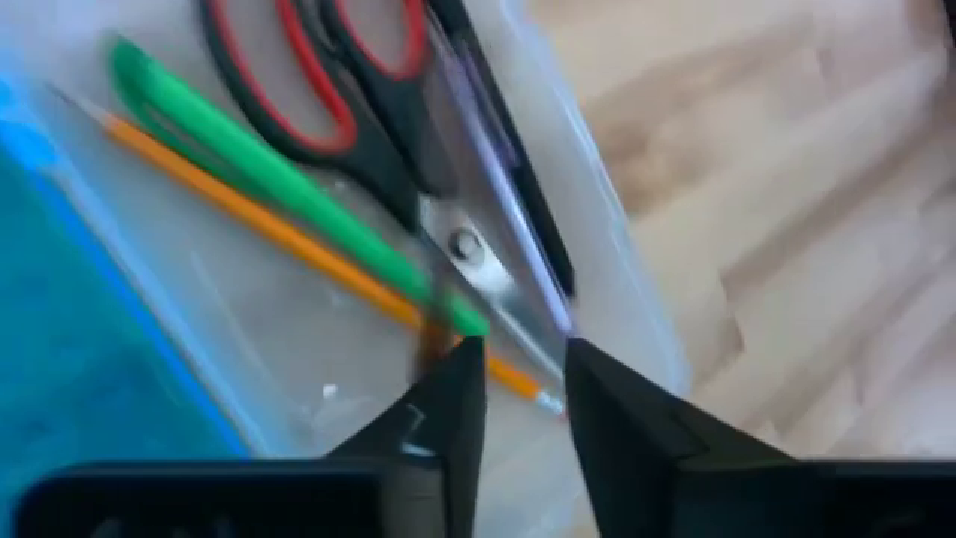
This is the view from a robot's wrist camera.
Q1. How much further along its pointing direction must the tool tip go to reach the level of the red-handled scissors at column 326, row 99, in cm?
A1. About 9.2 cm

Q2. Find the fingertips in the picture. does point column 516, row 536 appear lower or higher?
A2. Lower

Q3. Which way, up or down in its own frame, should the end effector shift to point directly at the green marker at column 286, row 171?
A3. Up

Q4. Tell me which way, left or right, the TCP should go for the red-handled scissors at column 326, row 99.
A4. Left

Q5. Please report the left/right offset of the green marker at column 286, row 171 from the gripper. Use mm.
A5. Left 78 mm

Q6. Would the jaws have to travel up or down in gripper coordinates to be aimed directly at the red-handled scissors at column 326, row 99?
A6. Up

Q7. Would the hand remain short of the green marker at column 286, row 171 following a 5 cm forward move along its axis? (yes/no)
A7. Yes

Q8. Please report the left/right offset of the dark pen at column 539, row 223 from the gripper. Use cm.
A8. Right 1.4 cm

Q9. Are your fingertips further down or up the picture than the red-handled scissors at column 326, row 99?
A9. Down

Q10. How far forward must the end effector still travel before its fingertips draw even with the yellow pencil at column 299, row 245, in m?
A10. About 0.066 m

